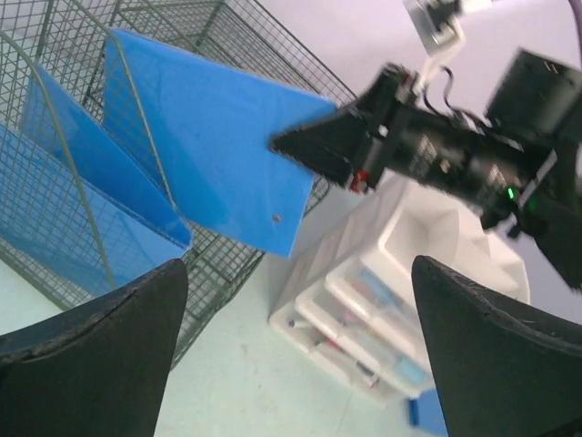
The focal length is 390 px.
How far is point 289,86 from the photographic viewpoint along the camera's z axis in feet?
1.072

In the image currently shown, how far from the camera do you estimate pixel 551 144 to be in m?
0.266

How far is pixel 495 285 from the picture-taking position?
20.55 inches

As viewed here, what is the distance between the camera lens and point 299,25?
63.2 centimetres

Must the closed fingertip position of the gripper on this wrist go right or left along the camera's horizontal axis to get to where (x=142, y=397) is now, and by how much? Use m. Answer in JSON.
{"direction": "left", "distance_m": 0.044}

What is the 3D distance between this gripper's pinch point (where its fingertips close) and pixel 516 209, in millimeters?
220

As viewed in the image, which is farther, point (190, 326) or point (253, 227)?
point (190, 326)

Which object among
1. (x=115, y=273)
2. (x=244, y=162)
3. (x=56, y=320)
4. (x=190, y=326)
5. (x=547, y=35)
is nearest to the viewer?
(x=56, y=320)

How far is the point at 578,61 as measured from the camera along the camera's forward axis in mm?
720

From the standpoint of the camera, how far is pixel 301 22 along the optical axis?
0.626 meters

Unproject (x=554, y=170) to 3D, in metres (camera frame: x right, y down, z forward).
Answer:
(0.185, -0.033, 0.267)

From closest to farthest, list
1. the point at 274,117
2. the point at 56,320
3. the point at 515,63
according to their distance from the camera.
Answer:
1. the point at 56,320
2. the point at 515,63
3. the point at 274,117

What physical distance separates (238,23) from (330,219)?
0.394 metres

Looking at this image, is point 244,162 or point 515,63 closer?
point 515,63

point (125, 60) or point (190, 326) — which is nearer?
point (125, 60)

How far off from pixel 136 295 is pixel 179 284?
3.5 cm

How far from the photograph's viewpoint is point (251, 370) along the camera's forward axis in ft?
1.673

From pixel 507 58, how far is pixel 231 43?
509 millimetres

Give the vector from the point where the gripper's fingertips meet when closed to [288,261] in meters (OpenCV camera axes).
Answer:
(-0.006, 0.055, 0.514)

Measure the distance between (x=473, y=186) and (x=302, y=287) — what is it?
0.295 m

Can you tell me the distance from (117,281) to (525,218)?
37.5 centimetres

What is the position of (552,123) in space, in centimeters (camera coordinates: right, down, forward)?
(17.9, -6.5, 26.0)

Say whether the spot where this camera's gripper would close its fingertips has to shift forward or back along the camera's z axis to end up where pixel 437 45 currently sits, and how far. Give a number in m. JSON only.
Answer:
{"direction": "forward", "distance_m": 0.120}

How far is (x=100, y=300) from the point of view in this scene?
102 mm

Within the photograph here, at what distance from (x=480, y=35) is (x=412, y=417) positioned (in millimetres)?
664

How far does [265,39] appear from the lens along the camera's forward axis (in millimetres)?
643

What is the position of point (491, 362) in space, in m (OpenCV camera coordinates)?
(0.045, 0.032, 0.086)
